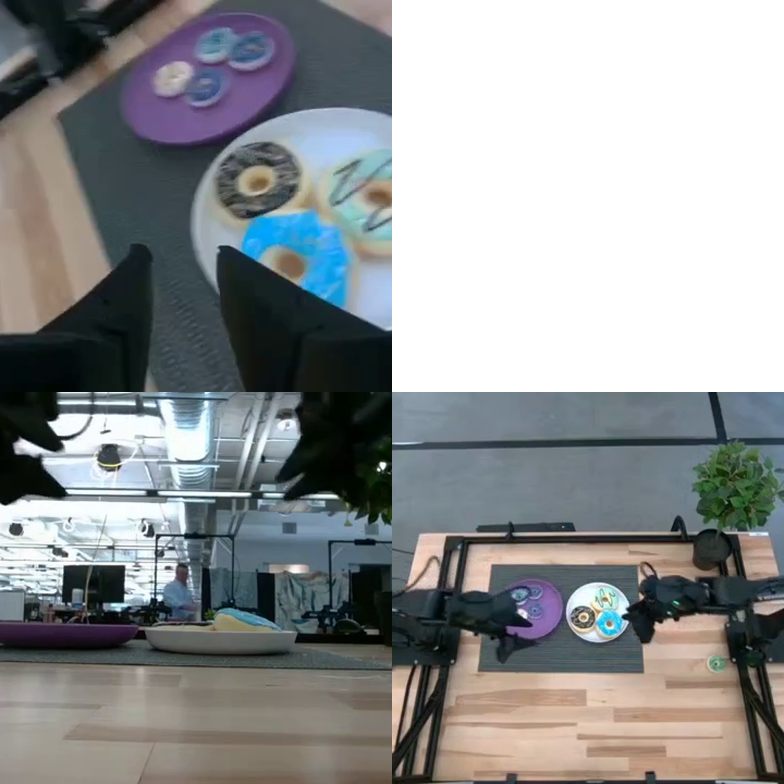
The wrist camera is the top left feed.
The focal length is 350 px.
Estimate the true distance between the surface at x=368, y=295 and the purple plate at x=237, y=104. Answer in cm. 22 centimeters
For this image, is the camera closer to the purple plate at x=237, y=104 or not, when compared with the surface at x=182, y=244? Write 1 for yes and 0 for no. 0
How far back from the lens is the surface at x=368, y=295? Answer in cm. 26 centimeters
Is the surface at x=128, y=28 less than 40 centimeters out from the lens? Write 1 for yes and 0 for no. 0
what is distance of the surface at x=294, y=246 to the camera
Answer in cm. 25 centimeters
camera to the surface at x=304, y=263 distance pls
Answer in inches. 10 inches
